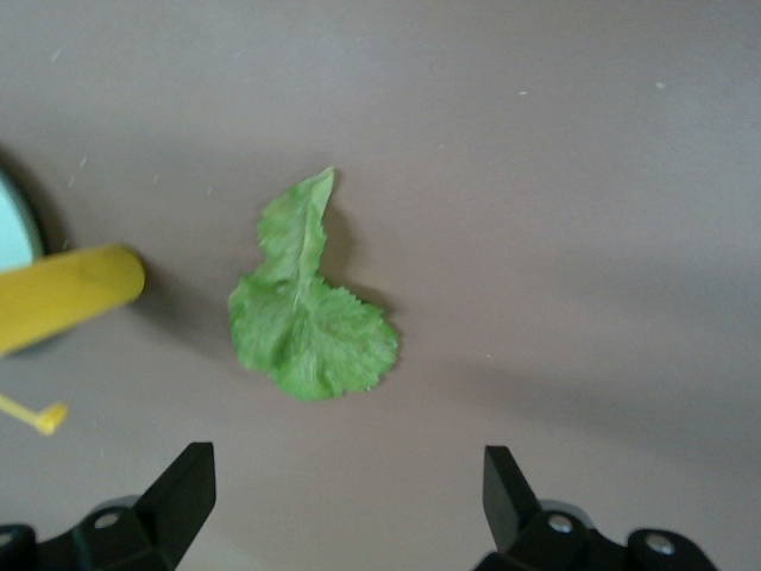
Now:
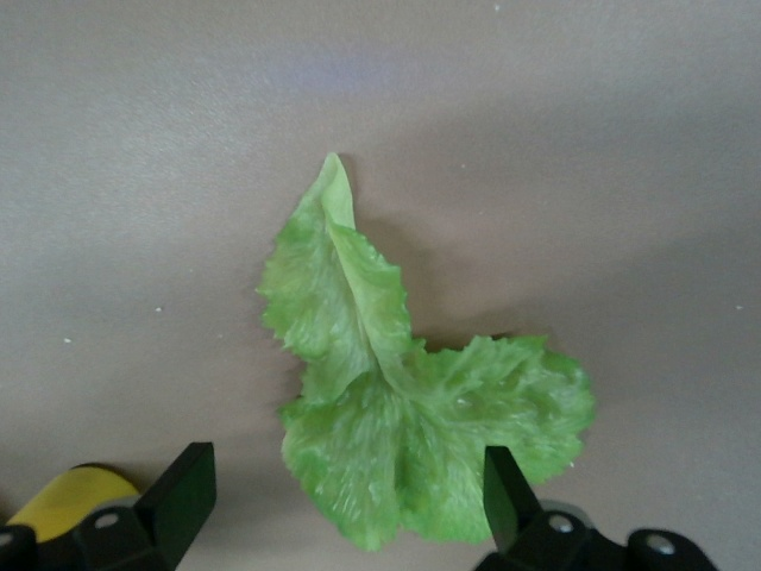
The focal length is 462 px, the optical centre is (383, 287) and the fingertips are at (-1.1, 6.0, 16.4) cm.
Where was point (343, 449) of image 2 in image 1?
[259, 310]
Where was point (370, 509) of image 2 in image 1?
[255, 346]
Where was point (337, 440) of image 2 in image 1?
[258, 304]
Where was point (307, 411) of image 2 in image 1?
[252, 281]
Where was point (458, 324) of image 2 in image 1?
[347, 282]
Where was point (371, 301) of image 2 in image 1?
[309, 246]
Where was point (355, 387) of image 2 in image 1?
[282, 283]
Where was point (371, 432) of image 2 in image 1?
[277, 310]
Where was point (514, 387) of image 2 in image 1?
[358, 329]
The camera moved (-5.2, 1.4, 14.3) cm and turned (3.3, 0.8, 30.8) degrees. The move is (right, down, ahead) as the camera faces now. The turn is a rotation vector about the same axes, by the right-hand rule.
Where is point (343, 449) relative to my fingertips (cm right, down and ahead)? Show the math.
Same point in image 1: (259, 310)
Lens distortion: small
Corrected for the turn = (259, 310) rotated by (-3.3, -0.8, -30.8) degrees = (288, 398)
Shift in x = 288 - 343 = -55 px
Pixels from centre = 288 - 383 = -95 px
Depth = (focal length * move right - pixels from centre * move ahead) / shift = (462 * (-5.2) - (-95) * 14.3) / (-55) = (-2402.4 - (-1358.5)) / (-55) = -1043.9 / (-55) = 19.0 cm
Right of the camera = (x - centre x) * depth / focal length = (343 - 383) * 19.0 / 462 = -1.6 cm
Down from the camera = (y - centre y) * depth / focal length = (449 - 287) * 19.0 / 462 = 6.7 cm
From the fingertips = (right, down, depth) - fingertips = (-1.6, 6.7, 19.0) - (-1.1, 6.0, 16.4) = (-0.5, 0.7, 2.6) cm
Between the fingers? no
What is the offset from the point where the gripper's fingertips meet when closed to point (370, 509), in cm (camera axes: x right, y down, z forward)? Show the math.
Same point in image 1: (255, 346)
Lens distortion: small
Corrected for the turn = (255, 346) rotated by (-3.3, -0.8, -30.8) degrees = (303, 432)
Shift in y = 432 - 509 = -77 px
Pixels from centre = 432 - 287 = 145 px
Depth = (focal length * move down - pixels from centre * move ahead) / shift = (462 * 1.4 - 145 * 14.3) / (-77) = (646.8 - 2073.5) / (-77) = -1426.7 / (-77) = 18.5 cm
Right of the camera = (x - centre x) * depth / focal length = (370 - 383) * 18.5 / 462 = -0.5 cm
Down from the camera = (y - centre y) * depth / focal length = (509 - 287) * 18.5 / 462 = 8.9 cm
From the fingertips = (right, down, depth) - fingertips = (-0.5, 8.9, 18.5) - (-1.1, 6.0, 16.4) = (0.6, 2.9, 2.1) cm
Between the fingers? no
